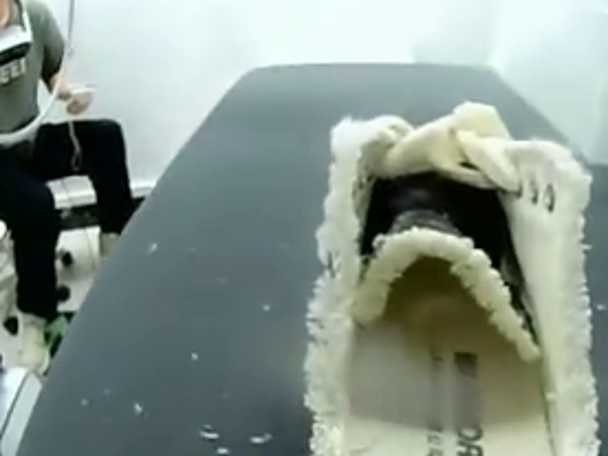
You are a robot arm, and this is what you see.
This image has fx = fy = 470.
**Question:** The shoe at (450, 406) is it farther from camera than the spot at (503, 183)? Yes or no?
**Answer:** no

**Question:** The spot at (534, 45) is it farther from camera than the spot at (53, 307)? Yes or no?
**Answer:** no

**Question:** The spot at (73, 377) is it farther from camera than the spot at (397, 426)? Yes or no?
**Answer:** yes

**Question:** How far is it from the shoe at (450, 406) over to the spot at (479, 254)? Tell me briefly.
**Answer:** I get 1.9 inches.

